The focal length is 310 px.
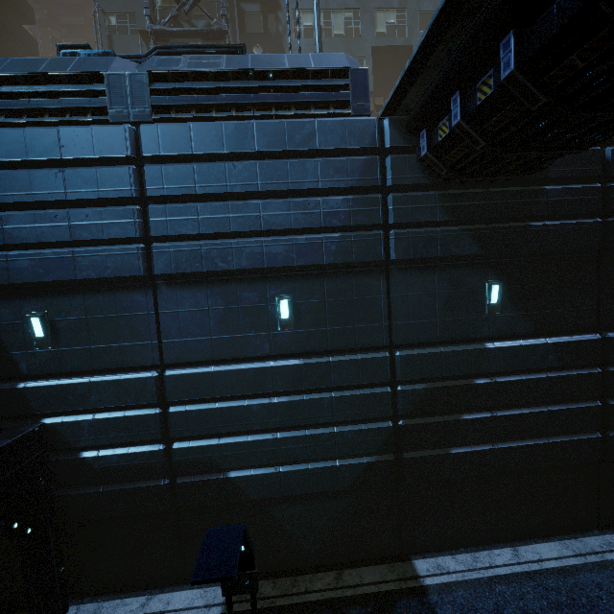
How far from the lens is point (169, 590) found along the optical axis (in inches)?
322

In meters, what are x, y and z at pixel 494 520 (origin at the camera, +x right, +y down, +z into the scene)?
(5.40, 6.15, 8.84)

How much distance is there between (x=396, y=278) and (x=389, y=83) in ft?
83.1

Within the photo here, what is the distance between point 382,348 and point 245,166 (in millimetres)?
5901

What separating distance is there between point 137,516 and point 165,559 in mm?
1419

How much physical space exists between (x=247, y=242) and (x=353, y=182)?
304 cm

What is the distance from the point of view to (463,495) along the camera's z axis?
872 centimetres

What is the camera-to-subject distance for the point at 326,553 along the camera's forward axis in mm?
8531

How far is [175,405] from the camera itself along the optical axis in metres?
7.91

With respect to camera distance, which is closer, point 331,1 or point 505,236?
point 505,236

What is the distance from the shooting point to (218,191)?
748 cm

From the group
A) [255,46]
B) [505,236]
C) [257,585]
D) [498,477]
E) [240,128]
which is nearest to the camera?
[257,585]

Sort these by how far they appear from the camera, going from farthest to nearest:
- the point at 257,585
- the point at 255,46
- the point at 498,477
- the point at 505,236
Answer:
the point at 255,46
the point at 498,477
the point at 505,236
the point at 257,585

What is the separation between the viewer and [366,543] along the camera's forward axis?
338 inches

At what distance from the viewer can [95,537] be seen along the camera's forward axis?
8.02 meters

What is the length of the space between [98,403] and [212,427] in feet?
9.33

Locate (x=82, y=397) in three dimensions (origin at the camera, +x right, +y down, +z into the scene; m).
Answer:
(-5.54, 2.23, 7.56)

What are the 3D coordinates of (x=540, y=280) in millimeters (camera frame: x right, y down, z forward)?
(6438, -727, 8461)

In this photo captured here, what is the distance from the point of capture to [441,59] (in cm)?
607

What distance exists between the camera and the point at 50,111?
7.54 metres

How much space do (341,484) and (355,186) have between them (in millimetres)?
7778

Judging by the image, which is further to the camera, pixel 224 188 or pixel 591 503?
pixel 591 503

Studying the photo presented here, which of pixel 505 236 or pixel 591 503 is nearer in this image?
pixel 505 236
